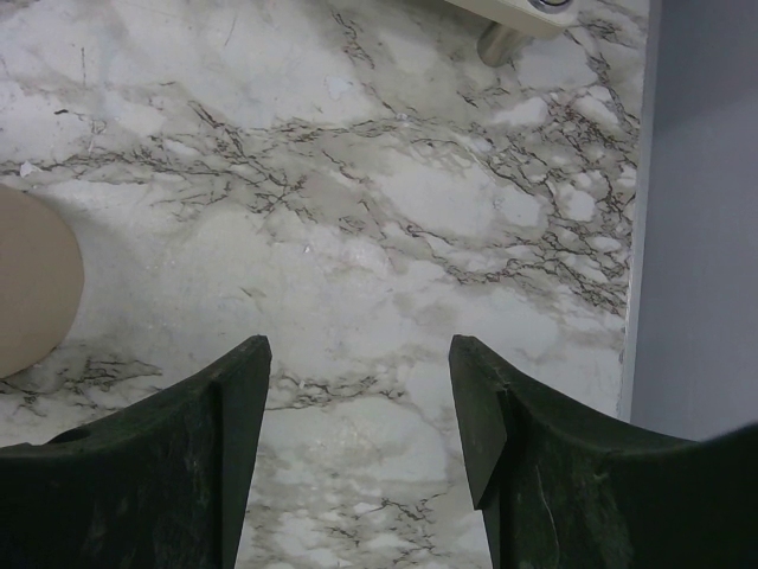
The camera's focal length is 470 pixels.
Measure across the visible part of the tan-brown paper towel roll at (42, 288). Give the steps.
Real size: about 7.9 cm
Endpoints: (42, 203), (42, 357)
Apparent size = 357 - 203 = 154 px
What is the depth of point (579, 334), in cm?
31.1
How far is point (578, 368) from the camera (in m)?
0.310
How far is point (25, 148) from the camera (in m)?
0.249
